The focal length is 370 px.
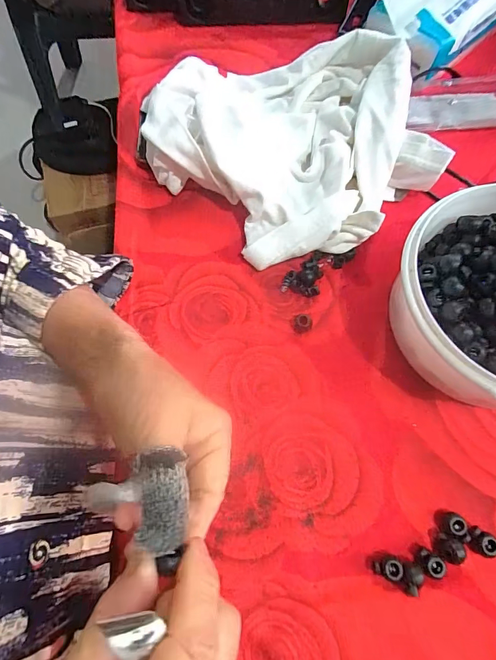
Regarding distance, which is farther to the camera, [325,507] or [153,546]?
[325,507]

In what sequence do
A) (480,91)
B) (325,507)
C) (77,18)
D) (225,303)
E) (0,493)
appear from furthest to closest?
(77,18), (480,91), (225,303), (325,507), (0,493)

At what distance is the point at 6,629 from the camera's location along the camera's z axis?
17.2cm

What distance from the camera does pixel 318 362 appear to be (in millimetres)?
307

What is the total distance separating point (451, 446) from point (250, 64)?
45.1cm

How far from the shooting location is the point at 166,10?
451mm

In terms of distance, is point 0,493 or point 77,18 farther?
point 77,18

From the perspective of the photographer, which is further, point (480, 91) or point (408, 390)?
point (480, 91)

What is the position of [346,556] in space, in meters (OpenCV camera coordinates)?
(0.068, 0.155, 0.256)

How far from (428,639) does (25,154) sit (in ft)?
3.156

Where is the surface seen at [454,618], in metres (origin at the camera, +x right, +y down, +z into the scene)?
(0.132, 0.184, 0.238)

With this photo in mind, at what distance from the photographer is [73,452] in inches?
9.07

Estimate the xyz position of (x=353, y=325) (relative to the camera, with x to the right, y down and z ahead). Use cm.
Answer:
(9.0, -0.4, 31.7)

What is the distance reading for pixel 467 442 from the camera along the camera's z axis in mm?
280

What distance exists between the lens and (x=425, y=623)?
237 mm

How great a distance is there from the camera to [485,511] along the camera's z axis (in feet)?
0.867

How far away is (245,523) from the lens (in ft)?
0.858

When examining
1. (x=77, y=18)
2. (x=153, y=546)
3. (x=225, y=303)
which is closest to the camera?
(x=153, y=546)

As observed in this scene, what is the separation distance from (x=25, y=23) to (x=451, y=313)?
1001mm

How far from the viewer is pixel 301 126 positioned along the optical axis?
0.349m

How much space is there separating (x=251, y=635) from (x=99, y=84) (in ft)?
5.761

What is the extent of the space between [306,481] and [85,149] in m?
0.775

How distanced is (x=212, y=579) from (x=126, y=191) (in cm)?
33.5
